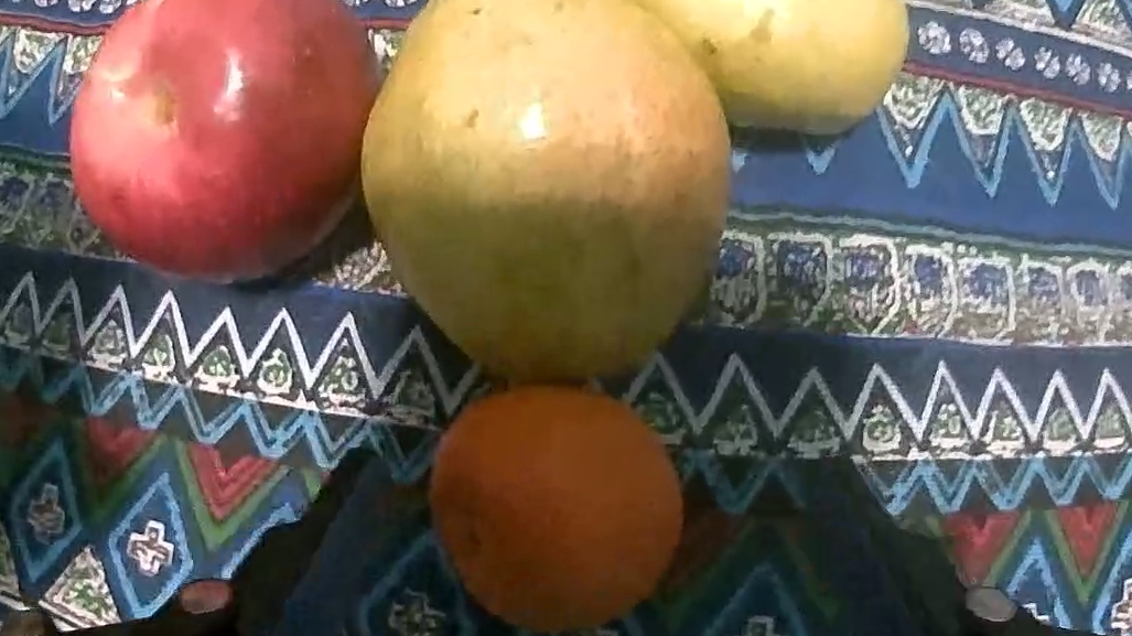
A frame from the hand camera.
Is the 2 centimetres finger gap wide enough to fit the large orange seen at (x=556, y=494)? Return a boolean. false
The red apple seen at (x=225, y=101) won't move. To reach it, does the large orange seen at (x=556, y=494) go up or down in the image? up
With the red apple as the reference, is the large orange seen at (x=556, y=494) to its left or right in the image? right
